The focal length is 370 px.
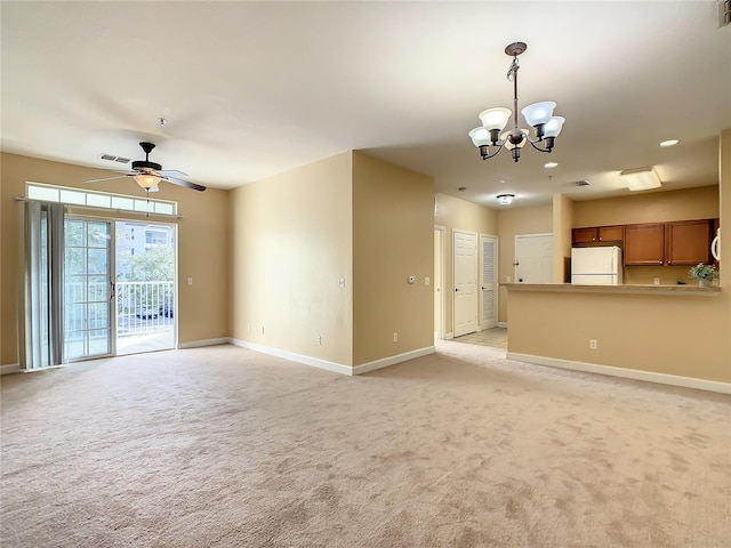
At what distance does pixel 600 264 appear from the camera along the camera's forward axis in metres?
6.70

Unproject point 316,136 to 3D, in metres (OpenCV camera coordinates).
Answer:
(-0.54, -1.53, 4.08)

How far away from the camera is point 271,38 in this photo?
236cm

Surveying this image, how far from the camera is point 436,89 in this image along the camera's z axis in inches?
118

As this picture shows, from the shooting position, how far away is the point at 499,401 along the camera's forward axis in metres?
3.63

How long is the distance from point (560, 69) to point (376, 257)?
2.85 meters

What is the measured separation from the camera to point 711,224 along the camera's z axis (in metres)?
6.00

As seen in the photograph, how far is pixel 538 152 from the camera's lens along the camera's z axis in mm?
4484

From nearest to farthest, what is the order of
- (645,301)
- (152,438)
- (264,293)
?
(152,438) → (645,301) → (264,293)

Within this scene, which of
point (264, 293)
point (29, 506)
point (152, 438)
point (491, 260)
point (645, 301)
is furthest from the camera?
point (491, 260)

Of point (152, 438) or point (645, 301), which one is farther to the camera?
point (645, 301)

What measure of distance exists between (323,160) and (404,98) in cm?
200

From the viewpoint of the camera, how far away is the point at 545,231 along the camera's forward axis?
801cm

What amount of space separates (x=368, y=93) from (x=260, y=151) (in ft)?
6.67

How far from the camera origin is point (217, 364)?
5.20 meters

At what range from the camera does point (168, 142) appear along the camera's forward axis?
4281 mm

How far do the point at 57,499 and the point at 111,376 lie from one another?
290 centimetres

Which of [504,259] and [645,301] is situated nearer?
[645,301]

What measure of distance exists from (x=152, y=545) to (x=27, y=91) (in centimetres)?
361

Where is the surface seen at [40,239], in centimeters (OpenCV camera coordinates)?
(-427, -46, 483)

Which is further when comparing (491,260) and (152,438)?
(491,260)

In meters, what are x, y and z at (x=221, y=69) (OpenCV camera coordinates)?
(-1.07, -1.52, 2.72)

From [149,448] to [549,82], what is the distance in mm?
4123
